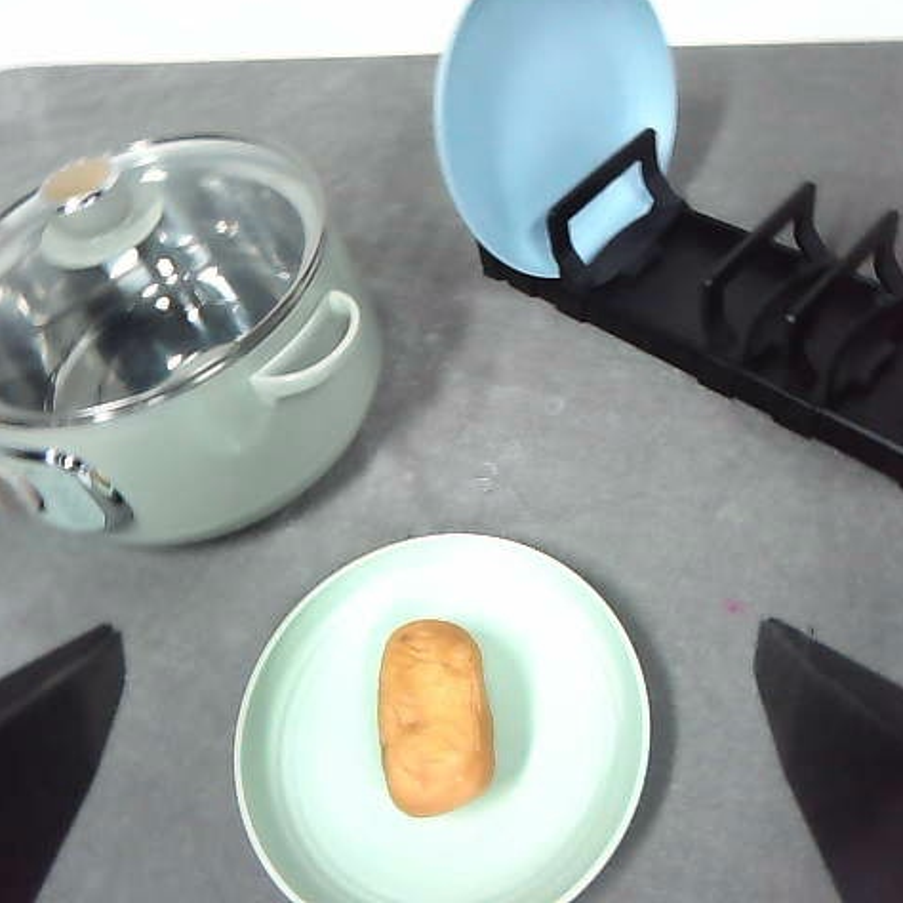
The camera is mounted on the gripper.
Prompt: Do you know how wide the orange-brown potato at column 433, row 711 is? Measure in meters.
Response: roughly 0.05 m

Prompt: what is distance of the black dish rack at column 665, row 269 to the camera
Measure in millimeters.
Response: roughly 593 mm

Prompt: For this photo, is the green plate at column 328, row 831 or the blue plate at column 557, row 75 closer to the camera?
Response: the green plate

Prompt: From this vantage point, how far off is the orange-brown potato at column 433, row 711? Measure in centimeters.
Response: roughly 38 cm

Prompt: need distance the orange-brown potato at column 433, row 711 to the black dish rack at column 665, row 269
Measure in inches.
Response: roughly 14 in

